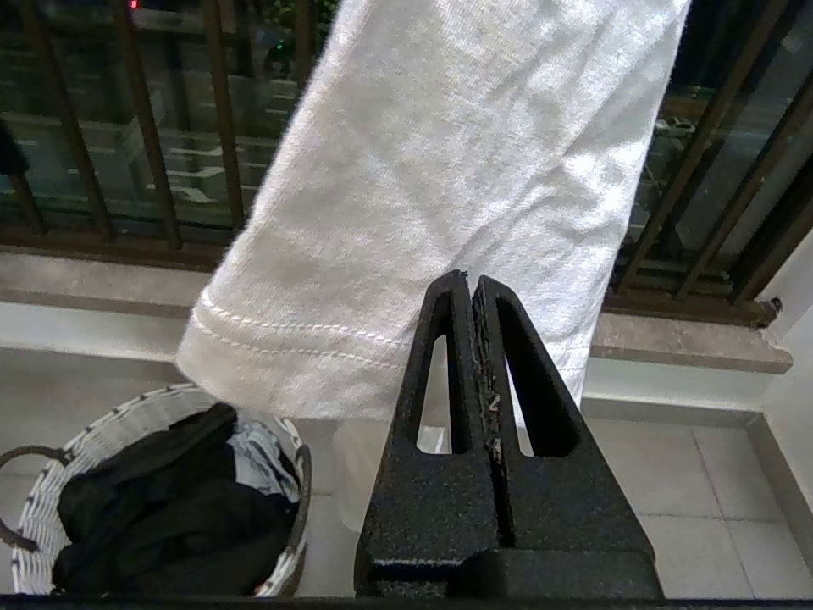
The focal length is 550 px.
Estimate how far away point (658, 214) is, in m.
1.002
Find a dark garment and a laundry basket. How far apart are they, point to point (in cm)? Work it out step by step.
Dark garment: at (179, 532), depth ≈ 69.1 cm
Laundry basket: at (160, 407), depth ≈ 83.1 cm
Difference across the image ≈ 16.2 cm
Depth difference = 83.1 − 69.1 = 14.0 cm
Straight-line distance = √(difference across the image² + depth difference²) = √(16.2² + 14.0²) = 21.4 cm
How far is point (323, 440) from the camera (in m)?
1.170
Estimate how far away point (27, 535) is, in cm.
68.1
